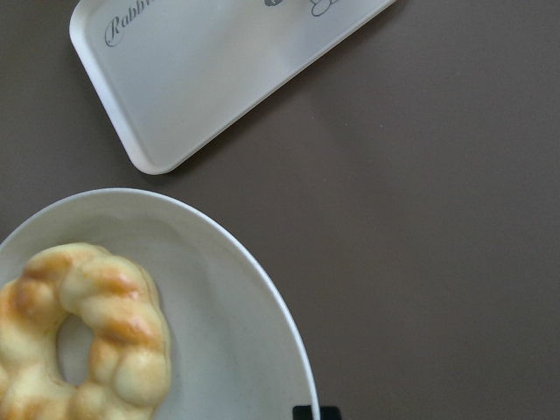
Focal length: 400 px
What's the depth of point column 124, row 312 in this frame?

about 6.7 inches

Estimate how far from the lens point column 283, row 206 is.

about 13.9 inches

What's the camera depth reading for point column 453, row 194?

about 12.0 inches

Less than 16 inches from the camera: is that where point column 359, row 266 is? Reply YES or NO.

YES

